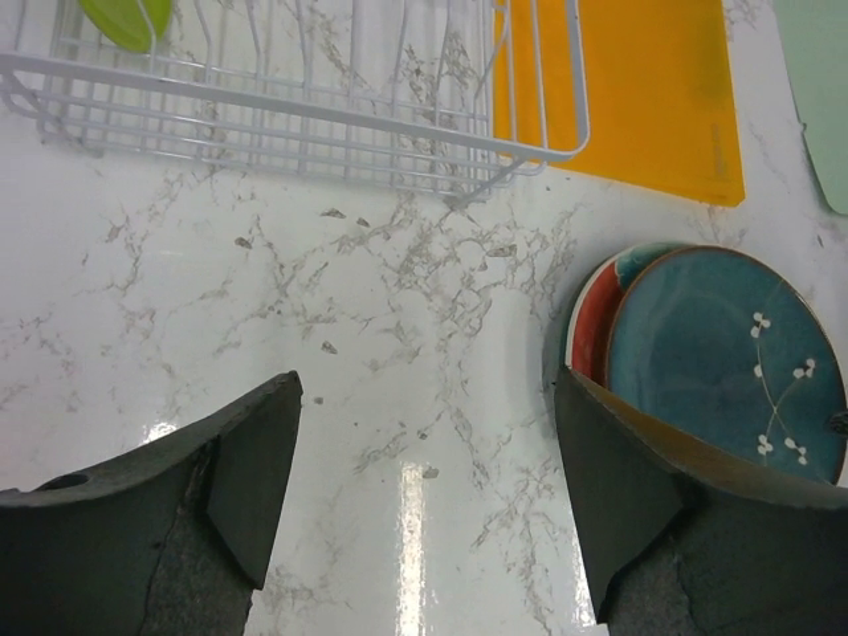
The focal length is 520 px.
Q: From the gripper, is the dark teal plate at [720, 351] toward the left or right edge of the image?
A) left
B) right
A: B
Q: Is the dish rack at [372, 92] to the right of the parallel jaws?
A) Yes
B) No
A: B
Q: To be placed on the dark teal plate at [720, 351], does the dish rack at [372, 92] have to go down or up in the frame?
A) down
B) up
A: A
